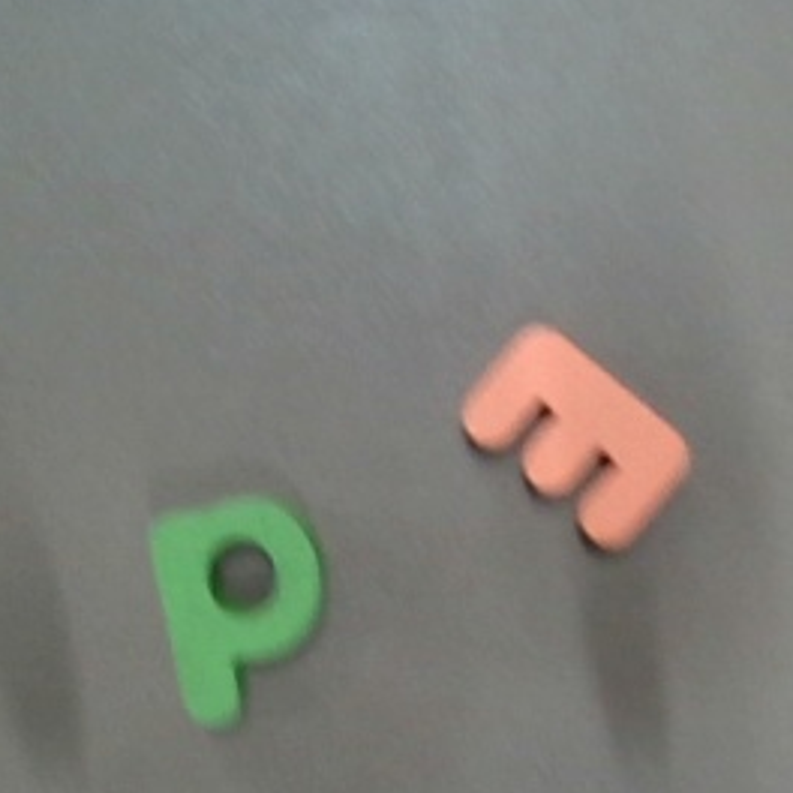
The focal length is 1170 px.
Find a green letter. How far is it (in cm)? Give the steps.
Pixel: (214, 635)
Edges: (170, 626), (322, 593)
Span in the image = √((322 − 170)² + (626 − 593)²) = 156 px
Actual span ≈ 2.4 cm
Depth = focal length × actual span / span in the image = 1170 × 2.4 / 156 = 18.0 cm
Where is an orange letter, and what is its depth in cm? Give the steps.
Pixel: (596, 425)
Edges: (490, 365), (658, 505)
Span in the image = √((658 − 490)² + (505 − 365)²) = 219 px
Actual span ≈ 3.3 cm
Depth = focal length × actual span / span in the image = 1170 × 3.3 / 219 = 17.6 cm
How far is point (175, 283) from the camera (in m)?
0.177
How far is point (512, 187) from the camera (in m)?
0.178
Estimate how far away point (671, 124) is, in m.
0.178
